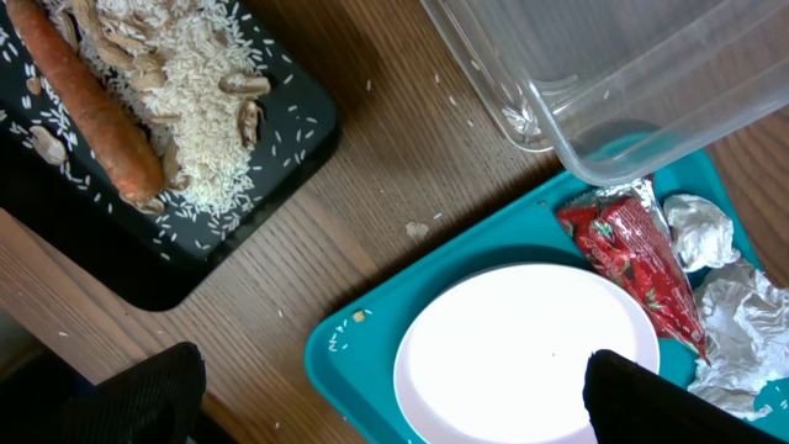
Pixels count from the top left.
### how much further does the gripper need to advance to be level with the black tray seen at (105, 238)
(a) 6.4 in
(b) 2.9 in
(a) 6.4 in

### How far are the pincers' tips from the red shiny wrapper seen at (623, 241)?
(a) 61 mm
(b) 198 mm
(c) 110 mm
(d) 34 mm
(b) 198 mm

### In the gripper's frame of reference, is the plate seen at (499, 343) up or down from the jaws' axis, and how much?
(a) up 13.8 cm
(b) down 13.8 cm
(b) down 13.8 cm

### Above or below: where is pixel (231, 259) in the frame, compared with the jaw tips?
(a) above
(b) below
(a) above

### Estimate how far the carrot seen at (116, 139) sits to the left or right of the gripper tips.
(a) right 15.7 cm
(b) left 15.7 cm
(b) left 15.7 cm

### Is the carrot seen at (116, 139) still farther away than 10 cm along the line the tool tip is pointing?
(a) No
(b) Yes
(b) Yes

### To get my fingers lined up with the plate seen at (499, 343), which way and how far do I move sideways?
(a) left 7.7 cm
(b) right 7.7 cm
(b) right 7.7 cm

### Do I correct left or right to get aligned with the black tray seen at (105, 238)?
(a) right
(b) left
(b) left

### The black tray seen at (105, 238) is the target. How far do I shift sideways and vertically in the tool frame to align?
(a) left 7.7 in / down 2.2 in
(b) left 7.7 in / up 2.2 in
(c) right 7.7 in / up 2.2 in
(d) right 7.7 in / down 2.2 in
(a) left 7.7 in / down 2.2 in

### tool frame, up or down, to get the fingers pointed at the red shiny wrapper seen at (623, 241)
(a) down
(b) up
(a) down

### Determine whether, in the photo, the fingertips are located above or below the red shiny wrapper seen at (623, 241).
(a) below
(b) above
(a) below

